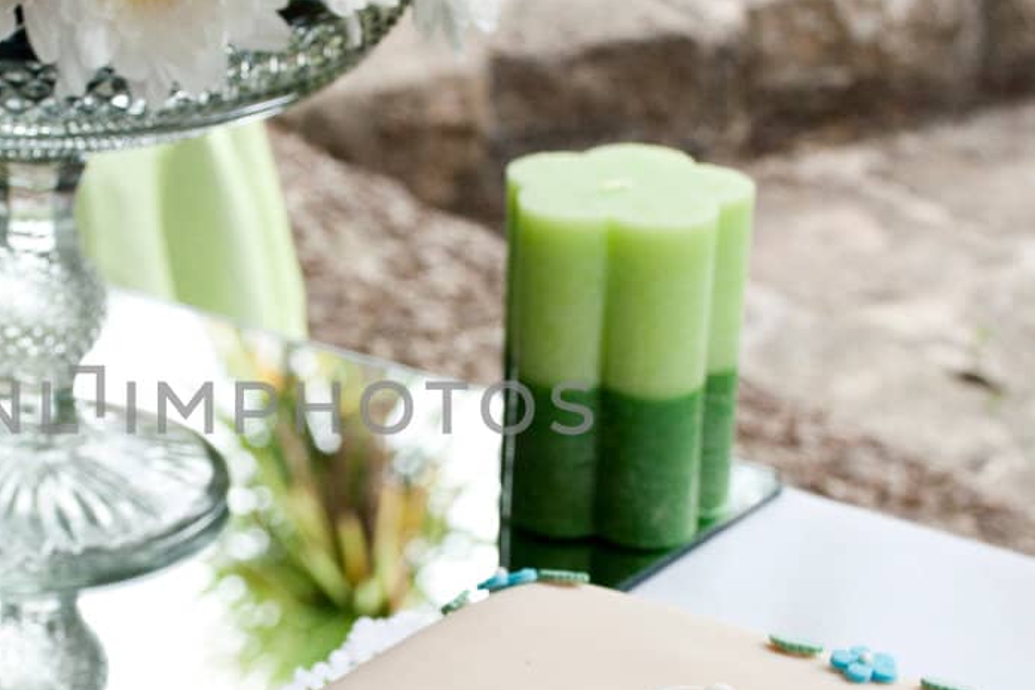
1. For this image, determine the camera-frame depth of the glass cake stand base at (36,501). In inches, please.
42.5
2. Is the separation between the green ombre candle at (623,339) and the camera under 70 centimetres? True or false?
False.
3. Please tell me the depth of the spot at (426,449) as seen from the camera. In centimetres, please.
113.6
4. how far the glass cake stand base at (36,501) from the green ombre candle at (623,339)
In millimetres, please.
162
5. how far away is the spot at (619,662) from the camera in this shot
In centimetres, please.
85.2
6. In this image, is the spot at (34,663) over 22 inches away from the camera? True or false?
True.
